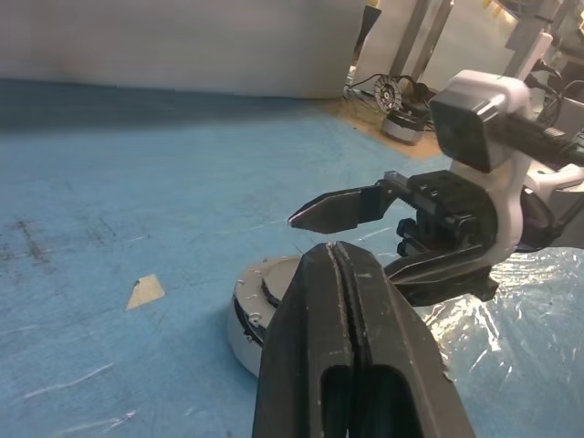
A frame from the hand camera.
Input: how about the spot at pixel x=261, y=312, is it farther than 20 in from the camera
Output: no
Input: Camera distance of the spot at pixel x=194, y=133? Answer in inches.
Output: about 20.2 in
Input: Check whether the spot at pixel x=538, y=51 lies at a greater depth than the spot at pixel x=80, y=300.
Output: yes
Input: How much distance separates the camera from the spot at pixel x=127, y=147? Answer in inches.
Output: about 16.9 in
